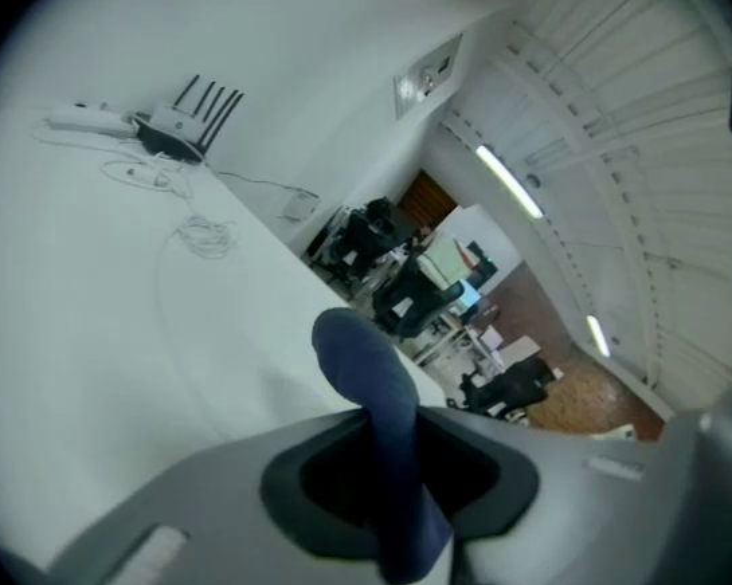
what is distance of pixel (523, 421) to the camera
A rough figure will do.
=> Relative to the camera, pixel (523, 421) sits at a depth of 10 ft.
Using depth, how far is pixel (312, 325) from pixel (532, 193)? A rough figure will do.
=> The distance separating pixel (312, 325) and pixel (532, 193) is roughly 12 ft.
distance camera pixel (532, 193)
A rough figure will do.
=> The distance between the lens and pixel (532, 193) is 8 ft.
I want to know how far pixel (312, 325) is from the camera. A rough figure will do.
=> As far as I can tell, pixel (312, 325) is 1 ft from the camera.
